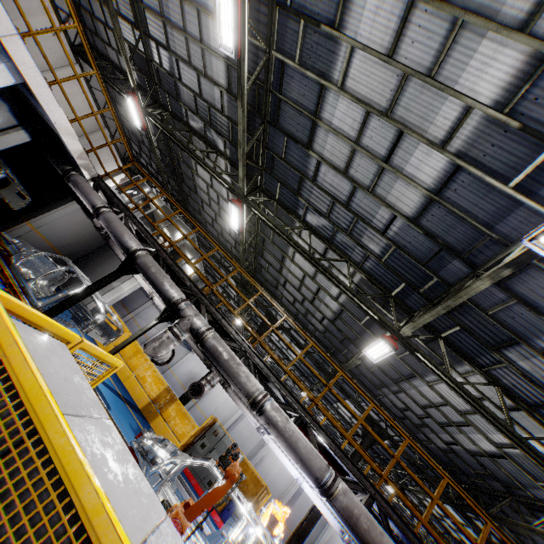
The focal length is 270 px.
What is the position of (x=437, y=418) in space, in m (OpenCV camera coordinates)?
(7.09, 6.29, 11.66)

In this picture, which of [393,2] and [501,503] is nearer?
[393,2]

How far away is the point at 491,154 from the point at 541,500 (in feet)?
41.2

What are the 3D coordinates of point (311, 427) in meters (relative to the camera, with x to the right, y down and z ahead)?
(0.89, 3.49, 6.12)

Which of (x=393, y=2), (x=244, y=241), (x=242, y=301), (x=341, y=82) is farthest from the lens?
(x=242, y=301)

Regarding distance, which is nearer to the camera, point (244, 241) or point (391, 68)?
point (391, 68)

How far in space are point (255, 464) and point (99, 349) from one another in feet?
92.8

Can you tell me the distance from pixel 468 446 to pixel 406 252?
9.37 metres

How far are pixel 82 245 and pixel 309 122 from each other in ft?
47.4

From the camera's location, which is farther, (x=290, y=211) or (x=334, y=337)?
(x=334, y=337)

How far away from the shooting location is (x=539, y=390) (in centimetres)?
720

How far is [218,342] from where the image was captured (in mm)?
6352

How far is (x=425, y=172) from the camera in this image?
6246mm

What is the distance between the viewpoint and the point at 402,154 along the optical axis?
21.0ft

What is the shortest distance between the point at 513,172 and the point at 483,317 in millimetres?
3953

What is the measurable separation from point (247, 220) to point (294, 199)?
9.55 feet

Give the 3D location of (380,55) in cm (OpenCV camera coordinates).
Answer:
(220, -440, 553)

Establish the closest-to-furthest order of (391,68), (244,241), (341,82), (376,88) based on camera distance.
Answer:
(391,68) → (376,88) → (341,82) → (244,241)

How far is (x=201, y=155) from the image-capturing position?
13891 millimetres

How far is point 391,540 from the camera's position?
493 centimetres

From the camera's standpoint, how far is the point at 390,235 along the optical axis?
7.98 metres

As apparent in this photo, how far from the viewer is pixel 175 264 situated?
7957 millimetres

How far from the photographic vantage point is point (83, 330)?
26.5 ft
